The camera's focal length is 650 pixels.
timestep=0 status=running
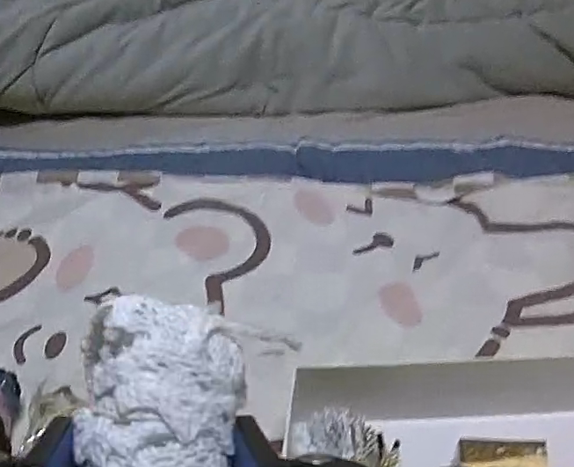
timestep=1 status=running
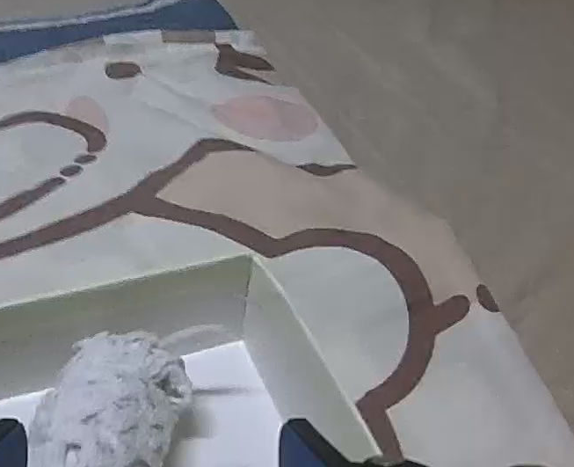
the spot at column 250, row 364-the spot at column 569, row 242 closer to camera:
the spot at column 250, row 364
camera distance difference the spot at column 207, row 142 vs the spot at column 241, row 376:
97mm
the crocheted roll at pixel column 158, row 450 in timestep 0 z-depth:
118mm
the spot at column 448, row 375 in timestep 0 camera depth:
379mm
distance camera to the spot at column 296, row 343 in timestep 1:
235mm
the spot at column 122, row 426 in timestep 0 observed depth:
119mm
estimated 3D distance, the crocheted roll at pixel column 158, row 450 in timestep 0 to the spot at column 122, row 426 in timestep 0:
8mm
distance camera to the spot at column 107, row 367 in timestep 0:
127mm
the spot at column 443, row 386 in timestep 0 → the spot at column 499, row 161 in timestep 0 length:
331mm
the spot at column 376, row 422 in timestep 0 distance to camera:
389mm
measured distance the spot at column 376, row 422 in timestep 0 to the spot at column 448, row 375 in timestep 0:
53mm
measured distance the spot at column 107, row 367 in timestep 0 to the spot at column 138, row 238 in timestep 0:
420mm
